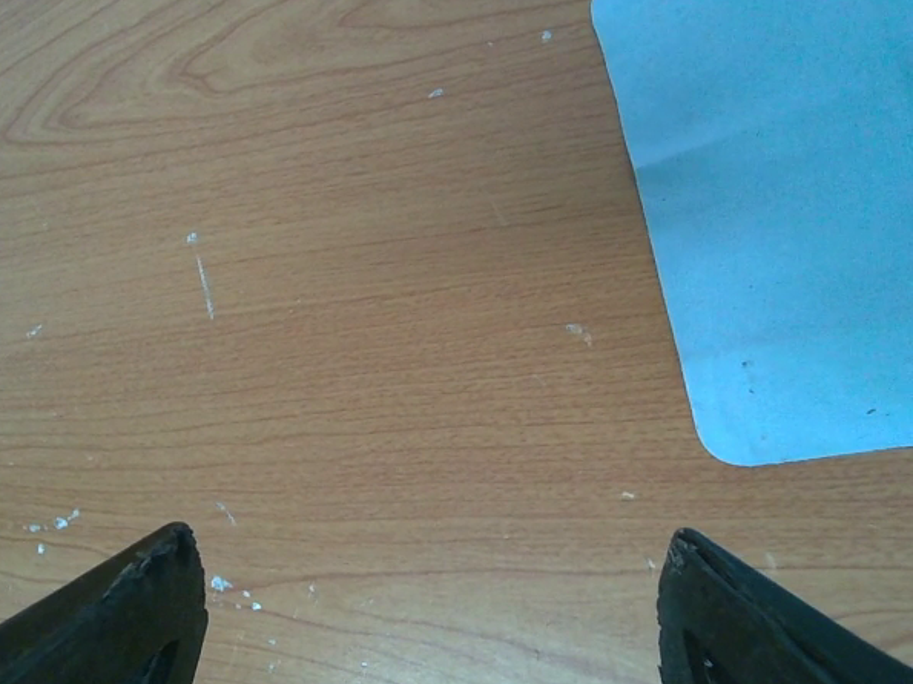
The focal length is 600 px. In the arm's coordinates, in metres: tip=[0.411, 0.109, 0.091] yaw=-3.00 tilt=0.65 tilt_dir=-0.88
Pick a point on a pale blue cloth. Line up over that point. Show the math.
Pale blue cloth: pixel (764, 91)
Going straight down, the gripper lands at: (537, 474)
Offset right in the image: about 0.061 m
Offset up in the image: about 0.099 m
Image right, in the arm's axes = (cos(yaw), sin(yaw)) = (cos(-3.00), sin(-3.00)) = (-0.990, -0.141)
Image up, in the arm's axes = (-sin(yaw), cos(yaw)) = (0.141, -0.990)
Move = offset right * image right + offset up * image up = 0.061 * (-0.990, -0.141) + 0.099 * (0.141, -0.990) = (-0.046, -0.107) m
Target = tip + move = (0.411, 0.109) + (-0.046, -0.107) = (0.365, 0.002) m
Length of the move = sqrt((-0.046)^2 + (-0.107)^2) = 0.116 m
Lined up before the move (within 0.02 m)? 0.116 >= 0.02, so no
